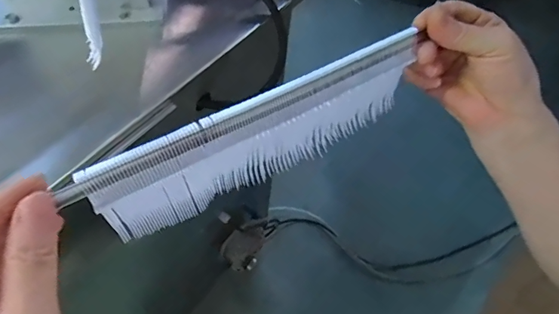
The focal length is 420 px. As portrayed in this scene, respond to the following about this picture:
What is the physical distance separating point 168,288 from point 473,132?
127.9cm

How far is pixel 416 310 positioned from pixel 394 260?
0.195 meters

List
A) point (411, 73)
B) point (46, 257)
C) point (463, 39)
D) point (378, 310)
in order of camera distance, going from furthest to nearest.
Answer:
point (378, 310), point (411, 73), point (463, 39), point (46, 257)

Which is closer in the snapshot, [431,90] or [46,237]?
[46,237]

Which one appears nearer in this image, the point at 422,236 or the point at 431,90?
the point at 431,90

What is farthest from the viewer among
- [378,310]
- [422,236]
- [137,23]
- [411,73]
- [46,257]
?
[378,310]

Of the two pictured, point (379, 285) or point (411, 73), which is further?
point (379, 285)

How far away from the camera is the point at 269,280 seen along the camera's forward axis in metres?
1.467

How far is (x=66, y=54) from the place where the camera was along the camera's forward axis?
54.5 cm

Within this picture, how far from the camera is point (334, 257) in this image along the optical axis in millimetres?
1446

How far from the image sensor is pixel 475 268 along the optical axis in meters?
1.266

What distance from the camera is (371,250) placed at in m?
1.413

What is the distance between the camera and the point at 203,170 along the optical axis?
0.245m

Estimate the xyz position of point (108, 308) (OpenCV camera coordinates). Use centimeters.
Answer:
(-53.0, 47.1, 129.3)

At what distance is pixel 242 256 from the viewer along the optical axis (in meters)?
1.102

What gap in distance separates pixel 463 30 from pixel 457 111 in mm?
64

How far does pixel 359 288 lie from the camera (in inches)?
57.07

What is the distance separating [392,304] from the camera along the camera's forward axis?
1429mm

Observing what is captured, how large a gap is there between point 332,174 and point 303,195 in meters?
0.148

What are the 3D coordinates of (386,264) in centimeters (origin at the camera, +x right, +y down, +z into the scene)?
(35.9, 35.9, 139.6)

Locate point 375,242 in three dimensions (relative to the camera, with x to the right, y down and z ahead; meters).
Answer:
(0.322, 0.288, 1.400)

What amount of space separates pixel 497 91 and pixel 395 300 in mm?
1271

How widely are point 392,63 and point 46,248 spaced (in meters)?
0.226
